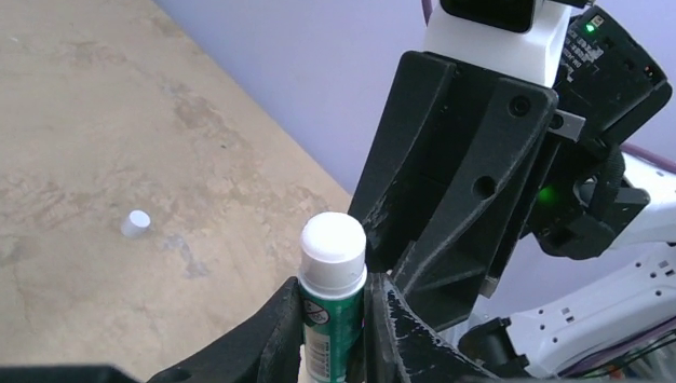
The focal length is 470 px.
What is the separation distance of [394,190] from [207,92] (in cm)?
58.1

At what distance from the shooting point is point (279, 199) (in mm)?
656

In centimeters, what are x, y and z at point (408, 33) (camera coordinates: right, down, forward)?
(10.7, -23.8, 70.1)

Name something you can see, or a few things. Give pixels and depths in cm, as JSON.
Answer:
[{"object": "glue stick", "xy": [333, 246], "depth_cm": 12.1}]

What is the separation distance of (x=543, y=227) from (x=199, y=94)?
544 mm

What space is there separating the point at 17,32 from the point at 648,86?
60.1 centimetres

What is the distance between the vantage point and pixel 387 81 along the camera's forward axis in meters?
0.74

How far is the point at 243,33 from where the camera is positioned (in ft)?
2.59

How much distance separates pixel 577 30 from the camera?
23.0 centimetres

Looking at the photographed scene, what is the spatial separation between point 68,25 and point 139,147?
0.635 feet

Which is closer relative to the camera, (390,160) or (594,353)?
(390,160)

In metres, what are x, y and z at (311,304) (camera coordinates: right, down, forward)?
(-0.006, 0.028, 0.113)

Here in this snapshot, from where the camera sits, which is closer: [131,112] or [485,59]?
[485,59]

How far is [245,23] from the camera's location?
2.558ft

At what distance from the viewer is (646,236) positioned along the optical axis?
342 millimetres

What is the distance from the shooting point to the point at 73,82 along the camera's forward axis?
537mm

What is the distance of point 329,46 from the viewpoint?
0.75 metres

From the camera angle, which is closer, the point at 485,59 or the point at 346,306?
the point at 346,306
